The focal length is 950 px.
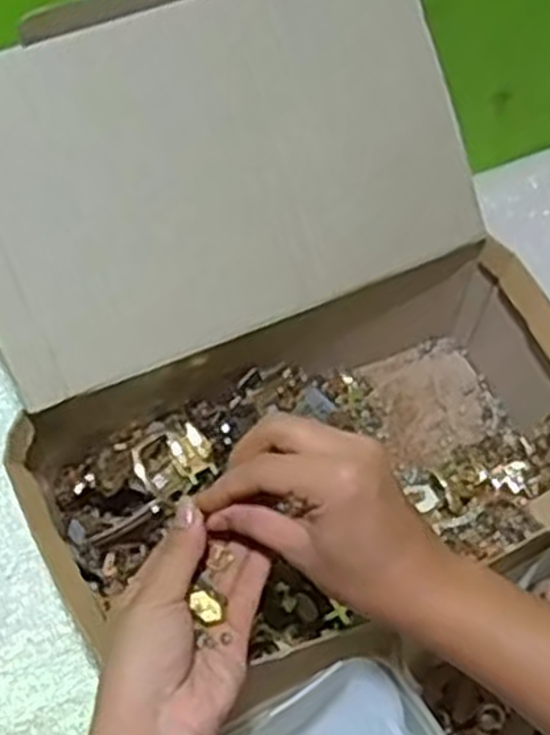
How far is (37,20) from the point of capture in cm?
55.2

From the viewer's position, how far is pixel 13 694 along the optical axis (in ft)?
1.822

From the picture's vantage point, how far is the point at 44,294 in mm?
558

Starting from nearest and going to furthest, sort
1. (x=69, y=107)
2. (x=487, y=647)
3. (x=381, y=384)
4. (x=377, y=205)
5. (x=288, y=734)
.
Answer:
(x=487, y=647), (x=288, y=734), (x=69, y=107), (x=377, y=205), (x=381, y=384)

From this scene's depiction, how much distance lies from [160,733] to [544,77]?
615 millimetres

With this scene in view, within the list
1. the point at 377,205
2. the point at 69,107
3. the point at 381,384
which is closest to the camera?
the point at 69,107

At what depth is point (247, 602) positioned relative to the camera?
1.450 ft

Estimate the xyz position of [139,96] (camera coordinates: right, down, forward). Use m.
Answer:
(-0.080, -0.156, 0.580)

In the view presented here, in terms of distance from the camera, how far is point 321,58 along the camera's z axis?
2.002ft

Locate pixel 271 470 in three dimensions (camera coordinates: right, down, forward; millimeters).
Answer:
(-2, 45, 413)

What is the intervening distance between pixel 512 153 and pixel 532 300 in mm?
252

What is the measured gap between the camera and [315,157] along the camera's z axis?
2.016 feet

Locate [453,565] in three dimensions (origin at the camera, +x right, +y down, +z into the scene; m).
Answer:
(0.079, 0.088, 0.415)

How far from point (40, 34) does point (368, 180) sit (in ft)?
0.693

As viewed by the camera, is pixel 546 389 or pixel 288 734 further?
pixel 546 389

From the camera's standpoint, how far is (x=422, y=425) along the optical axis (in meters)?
0.677

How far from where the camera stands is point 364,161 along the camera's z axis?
62.0 cm

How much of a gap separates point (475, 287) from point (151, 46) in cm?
26.2

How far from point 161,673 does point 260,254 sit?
0.293m

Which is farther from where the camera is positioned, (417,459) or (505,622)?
(417,459)

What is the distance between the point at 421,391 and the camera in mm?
696

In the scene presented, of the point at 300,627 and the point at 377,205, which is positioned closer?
the point at 300,627

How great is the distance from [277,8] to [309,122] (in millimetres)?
66
